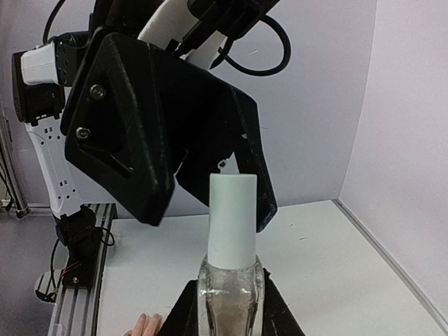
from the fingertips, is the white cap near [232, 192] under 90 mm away yes
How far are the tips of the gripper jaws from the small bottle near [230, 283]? The gap is 2.2 cm.
